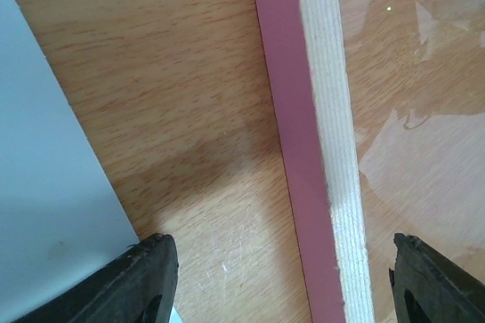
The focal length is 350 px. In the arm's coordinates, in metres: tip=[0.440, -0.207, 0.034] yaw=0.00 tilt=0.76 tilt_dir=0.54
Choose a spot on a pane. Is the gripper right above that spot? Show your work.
Pane: pixel (455, 4)
Spot straight below the gripper: (240, 229)
Error right in the image ≈ 0.128 m
Error up in the image ≈ 0.092 m
Image right, in the arm's axes = (cos(yaw), sin(yaw)) = (cos(0.00), sin(0.00)) = (1.000, 0.000)
Image up, in the arm's axes = (-sin(yaw), cos(yaw)) = (0.000, 1.000)
Move = error right × image right + error up × image up = 0.128 × (1.000, 0.000) + 0.092 × (0.000, 1.000) = (0.128, 0.092) m
Target = tip + move = (0.440, -0.207) + (0.128, 0.092) = (0.568, -0.115) m
Distance to move = √(0.128² + 0.092²) = 0.158 m
Lined up (within 0.02 m)? 0.158 ≥ 0.02, so no
